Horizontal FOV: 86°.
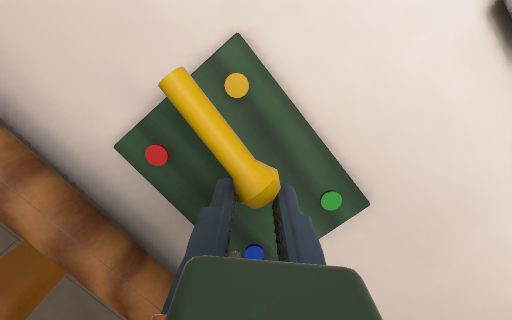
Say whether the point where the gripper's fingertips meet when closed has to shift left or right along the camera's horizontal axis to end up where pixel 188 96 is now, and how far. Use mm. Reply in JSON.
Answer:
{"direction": "left", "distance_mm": 32}

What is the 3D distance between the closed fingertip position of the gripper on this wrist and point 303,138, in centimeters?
5.7

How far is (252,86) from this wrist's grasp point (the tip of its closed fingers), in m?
0.07

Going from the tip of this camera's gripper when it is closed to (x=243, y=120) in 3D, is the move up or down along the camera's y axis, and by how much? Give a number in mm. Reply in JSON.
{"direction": "up", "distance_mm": 48}

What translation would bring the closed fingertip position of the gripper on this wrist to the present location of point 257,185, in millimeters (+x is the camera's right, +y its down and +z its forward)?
(2, -7, -29)

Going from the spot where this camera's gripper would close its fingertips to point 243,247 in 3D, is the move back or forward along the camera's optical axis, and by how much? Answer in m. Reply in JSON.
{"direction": "forward", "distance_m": 0.058}

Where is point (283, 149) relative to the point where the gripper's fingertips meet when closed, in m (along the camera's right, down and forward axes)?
(0.021, -0.028, 0.031)

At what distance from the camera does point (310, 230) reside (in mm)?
118

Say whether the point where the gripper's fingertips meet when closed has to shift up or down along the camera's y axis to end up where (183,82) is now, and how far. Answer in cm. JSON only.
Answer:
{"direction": "up", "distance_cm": 5.8}

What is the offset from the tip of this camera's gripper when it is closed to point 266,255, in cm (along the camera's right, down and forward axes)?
(0.9, 5.9, 6.1)

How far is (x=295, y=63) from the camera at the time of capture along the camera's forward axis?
0.613 feet

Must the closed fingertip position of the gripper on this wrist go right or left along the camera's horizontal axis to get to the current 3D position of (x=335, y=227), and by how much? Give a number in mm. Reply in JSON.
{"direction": "right", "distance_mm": 64}

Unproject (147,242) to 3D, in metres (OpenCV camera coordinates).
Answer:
(-0.092, 0.070, 0.233)

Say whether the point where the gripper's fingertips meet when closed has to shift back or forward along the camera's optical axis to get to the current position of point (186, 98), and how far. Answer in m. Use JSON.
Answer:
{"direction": "back", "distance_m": 0.035}

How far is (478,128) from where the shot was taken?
0.20 metres

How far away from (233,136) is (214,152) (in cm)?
1.3

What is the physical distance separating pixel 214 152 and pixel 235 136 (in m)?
0.01

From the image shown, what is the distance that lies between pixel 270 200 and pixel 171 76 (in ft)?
0.26

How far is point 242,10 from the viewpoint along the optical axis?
177mm

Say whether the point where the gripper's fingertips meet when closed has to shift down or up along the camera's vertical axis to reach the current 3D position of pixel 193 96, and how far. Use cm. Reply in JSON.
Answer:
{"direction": "up", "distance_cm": 5.1}
